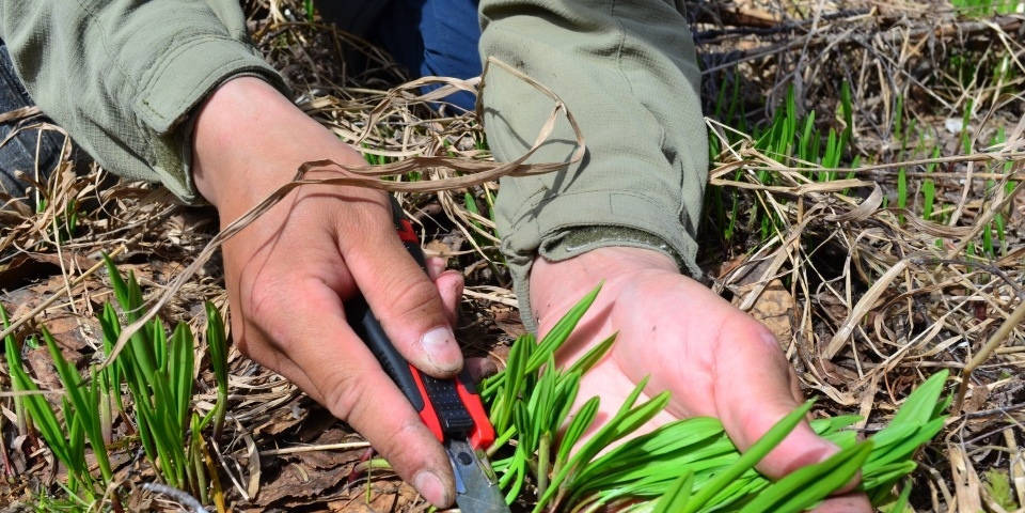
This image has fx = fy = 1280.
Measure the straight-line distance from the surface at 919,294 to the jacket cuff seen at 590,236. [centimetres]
16.3 centimetres
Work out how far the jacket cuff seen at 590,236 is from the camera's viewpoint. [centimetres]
57.0 centimetres
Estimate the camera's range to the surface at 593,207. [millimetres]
572 millimetres
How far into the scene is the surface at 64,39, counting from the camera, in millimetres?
608 millimetres
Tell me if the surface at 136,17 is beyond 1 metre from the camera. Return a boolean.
false
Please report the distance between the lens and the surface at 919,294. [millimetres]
604 millimetres
